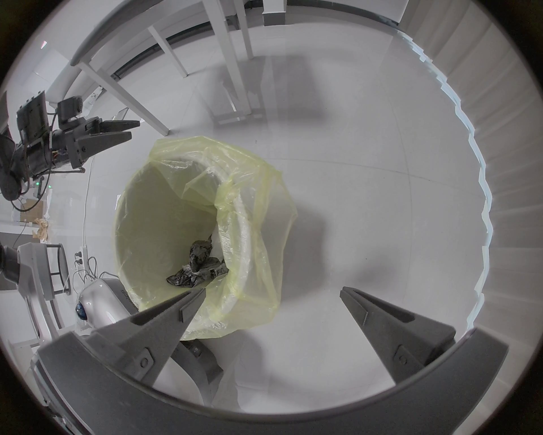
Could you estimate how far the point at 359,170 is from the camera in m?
0.37

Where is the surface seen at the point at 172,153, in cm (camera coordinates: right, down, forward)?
(-12.6, -8.2, 15.5)

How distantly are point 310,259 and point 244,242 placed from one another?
0.880ft

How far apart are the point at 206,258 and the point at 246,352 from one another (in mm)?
362

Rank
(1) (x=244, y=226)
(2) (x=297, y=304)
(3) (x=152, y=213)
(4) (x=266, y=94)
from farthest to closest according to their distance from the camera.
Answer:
(4) (x=266, y=94) → (2) (x=297, y=304) → (3) (x=152, y=213) → (1) (x=244, y=226)

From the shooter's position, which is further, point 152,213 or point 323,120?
point 323,120

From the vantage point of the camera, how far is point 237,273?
0.460ft

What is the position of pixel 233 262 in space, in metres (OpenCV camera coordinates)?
(-0.039, 0.045, 0.145)

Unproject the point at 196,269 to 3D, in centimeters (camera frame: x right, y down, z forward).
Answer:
(-13.2, 9.1, 23.6)

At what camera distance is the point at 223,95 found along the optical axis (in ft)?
1.42

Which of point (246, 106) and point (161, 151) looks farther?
point (246, 106)

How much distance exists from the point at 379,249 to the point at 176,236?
0.50 metres

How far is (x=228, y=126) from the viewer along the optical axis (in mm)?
417

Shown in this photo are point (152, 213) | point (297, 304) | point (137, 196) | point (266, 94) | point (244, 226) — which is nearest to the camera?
point (244, 226)

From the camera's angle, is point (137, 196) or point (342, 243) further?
point (342, 243)

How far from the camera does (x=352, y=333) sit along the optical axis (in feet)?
1.09

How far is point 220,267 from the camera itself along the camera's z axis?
0.889ft

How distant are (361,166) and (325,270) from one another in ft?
1.01

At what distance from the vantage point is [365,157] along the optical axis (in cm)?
36.8

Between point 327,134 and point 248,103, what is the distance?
0.26 metres

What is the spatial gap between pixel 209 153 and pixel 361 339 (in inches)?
23.46

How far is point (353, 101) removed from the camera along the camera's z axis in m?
0.39

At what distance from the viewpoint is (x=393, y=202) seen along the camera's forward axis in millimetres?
351
